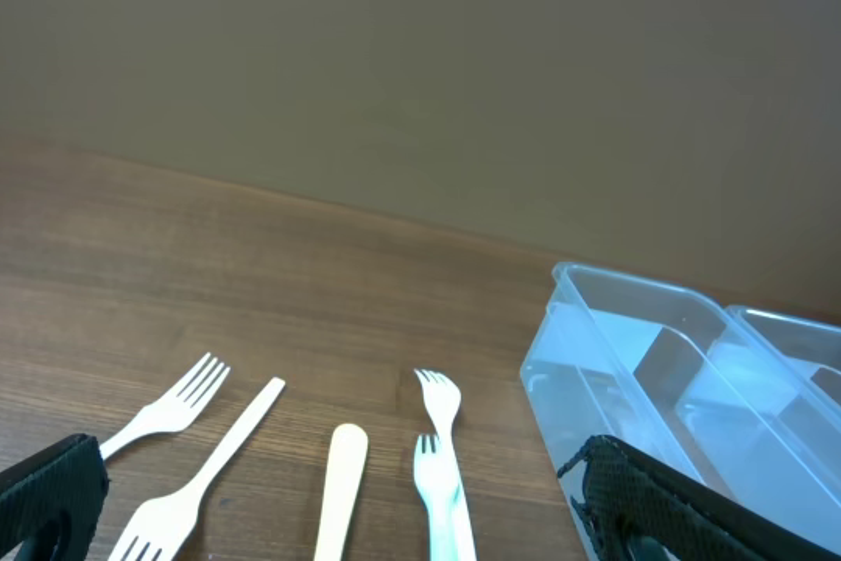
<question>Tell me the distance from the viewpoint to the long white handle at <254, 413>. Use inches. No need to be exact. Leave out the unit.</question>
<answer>12</answer>
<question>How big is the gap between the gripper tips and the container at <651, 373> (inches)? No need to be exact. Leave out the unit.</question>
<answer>16</answer>
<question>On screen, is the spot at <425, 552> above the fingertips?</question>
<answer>no</answer>
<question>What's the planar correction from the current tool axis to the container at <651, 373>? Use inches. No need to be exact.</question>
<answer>right: 10, down: 7</answer>
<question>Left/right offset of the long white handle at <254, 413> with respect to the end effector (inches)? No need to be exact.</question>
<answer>left: 2</answer>
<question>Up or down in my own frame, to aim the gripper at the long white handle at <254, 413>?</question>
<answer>down</answer>
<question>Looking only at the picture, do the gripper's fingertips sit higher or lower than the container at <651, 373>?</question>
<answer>lower</answer>
